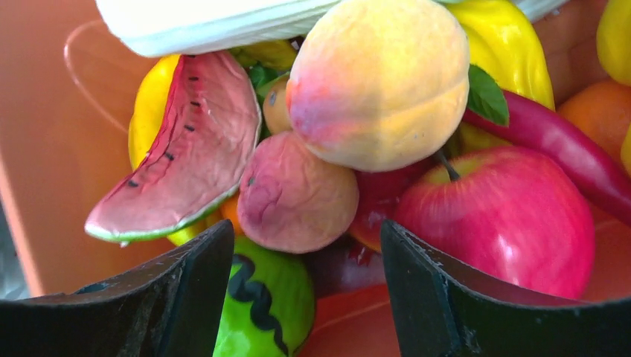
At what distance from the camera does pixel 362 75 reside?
0.391 ft

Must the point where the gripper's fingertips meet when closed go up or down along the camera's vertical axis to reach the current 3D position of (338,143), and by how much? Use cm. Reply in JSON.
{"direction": "up", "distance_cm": 3.5}

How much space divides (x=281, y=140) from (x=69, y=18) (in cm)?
15.8

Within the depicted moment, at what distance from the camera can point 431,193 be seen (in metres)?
0.14

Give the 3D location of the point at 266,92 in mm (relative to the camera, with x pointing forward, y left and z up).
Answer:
(236, 36, 65)

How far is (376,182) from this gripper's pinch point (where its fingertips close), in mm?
53

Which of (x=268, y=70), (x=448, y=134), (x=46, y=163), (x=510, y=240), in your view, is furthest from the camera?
(x=268, y=70)

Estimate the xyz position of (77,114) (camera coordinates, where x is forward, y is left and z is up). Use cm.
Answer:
(20.8, 15.6, 4.3)

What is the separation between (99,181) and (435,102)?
0.679 feet

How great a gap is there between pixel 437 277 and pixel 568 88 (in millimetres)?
235

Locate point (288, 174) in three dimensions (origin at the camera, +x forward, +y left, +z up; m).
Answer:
(0.149, 0.013, 0.003)

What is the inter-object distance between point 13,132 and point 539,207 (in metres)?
0.25

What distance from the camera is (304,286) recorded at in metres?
0.18

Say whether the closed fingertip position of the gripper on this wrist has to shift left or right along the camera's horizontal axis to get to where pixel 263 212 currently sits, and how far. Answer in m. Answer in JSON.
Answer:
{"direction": "left", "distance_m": 0.021}

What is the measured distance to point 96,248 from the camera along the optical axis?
186 mm

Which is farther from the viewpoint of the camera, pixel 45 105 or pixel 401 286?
pixel 45 105

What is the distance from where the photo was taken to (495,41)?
0.18 metres

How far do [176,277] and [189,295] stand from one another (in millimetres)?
11

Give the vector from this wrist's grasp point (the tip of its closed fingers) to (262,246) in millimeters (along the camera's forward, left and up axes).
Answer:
(25, 25, -15)

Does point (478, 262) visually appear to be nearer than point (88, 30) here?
Yes

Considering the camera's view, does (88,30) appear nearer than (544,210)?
No

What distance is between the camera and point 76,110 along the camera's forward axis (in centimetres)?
20.8

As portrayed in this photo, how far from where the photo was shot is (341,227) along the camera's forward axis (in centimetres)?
16.3

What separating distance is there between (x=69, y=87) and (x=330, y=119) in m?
0.19

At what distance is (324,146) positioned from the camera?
13.5cm

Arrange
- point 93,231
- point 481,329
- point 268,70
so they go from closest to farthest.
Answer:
point 481,329
point 93,231
point 268,70

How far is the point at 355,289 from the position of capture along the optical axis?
227mm
